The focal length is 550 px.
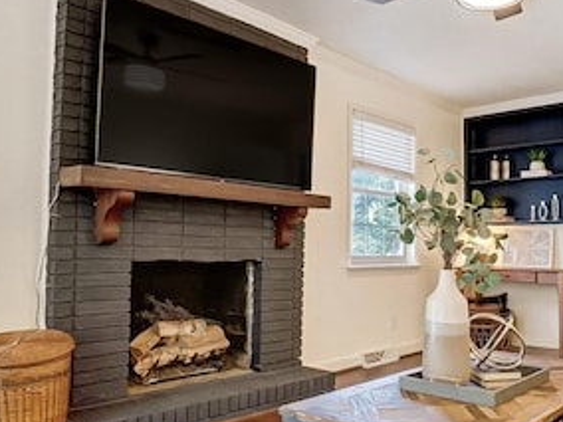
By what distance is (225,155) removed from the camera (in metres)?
3.18

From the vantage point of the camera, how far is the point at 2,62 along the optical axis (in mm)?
2768

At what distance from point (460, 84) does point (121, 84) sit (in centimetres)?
303

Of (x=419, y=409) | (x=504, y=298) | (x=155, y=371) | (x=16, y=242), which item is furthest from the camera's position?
(x=504, y=298)

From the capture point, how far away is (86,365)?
2.81 metres

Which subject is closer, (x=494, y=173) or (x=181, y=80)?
(x=181, y=80)

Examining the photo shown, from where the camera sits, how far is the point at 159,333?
10.8 ft

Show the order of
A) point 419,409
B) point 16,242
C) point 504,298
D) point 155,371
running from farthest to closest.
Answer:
point 504,298, point 155,371, point 16,242, point 419,409

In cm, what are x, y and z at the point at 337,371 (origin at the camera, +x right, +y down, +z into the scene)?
(44, 122, 411)

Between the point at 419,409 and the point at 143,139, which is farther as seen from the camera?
the point at 143,139

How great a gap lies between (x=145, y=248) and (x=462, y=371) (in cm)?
190

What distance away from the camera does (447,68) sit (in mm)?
4305

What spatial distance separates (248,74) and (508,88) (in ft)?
8.57

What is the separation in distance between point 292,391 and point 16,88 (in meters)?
2.14

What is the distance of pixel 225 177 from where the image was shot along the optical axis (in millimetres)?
3173

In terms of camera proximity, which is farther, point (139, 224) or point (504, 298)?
point (504, 298)

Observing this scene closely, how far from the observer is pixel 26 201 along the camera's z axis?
9.19 ft

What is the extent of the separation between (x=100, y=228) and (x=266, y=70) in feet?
4.40

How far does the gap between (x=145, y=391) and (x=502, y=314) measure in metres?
3.30

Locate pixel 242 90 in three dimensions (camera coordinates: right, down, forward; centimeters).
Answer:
(-20, -69, 327)

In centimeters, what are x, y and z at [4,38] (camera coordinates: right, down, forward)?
(-125, -79, 278)

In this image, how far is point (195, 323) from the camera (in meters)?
3.46

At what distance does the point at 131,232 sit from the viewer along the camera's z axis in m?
3.00
